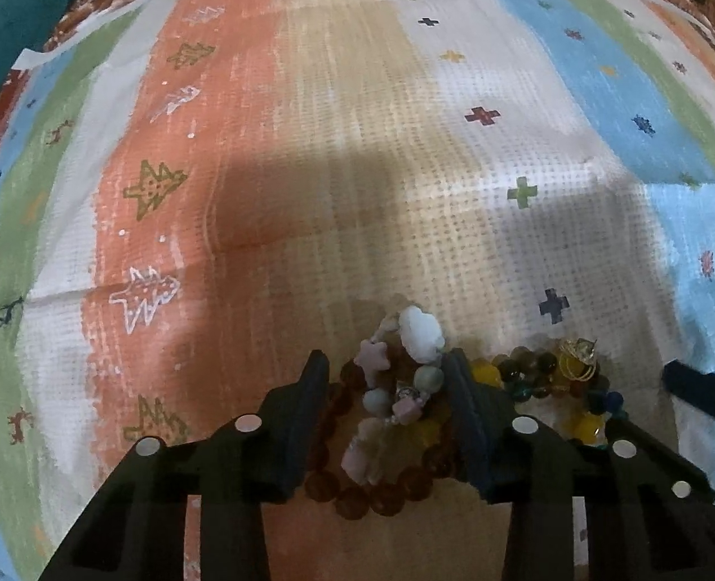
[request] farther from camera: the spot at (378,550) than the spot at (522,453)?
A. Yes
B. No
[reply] A
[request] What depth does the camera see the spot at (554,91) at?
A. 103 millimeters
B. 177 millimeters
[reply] B
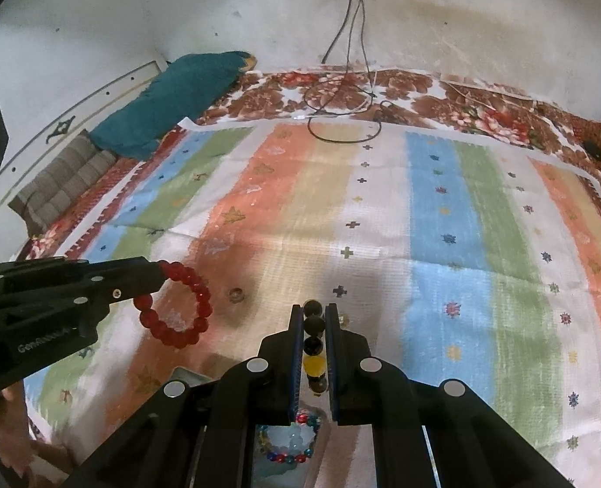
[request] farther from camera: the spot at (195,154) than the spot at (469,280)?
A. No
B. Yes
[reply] B
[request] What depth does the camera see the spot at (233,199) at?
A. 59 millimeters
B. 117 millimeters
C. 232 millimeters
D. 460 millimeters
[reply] D
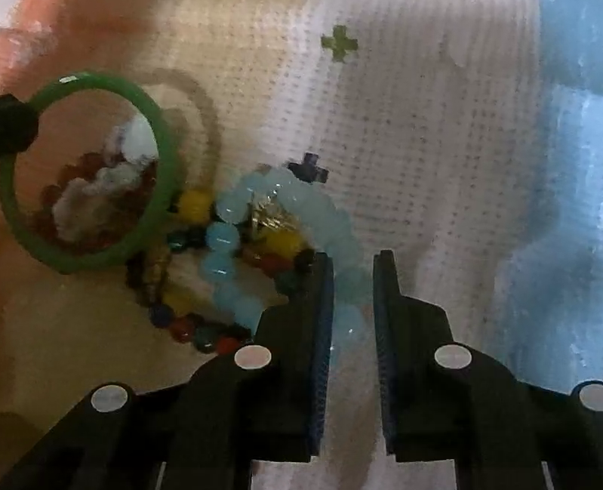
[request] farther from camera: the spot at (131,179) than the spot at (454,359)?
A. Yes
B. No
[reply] A
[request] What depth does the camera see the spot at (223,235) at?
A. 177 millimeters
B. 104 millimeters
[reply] A
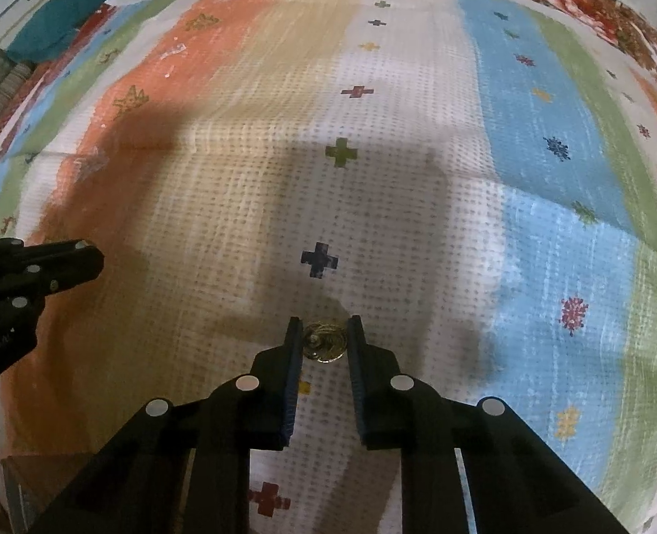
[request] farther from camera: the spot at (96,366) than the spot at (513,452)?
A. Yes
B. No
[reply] A
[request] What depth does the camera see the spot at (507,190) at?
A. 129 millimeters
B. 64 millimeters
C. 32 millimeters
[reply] A
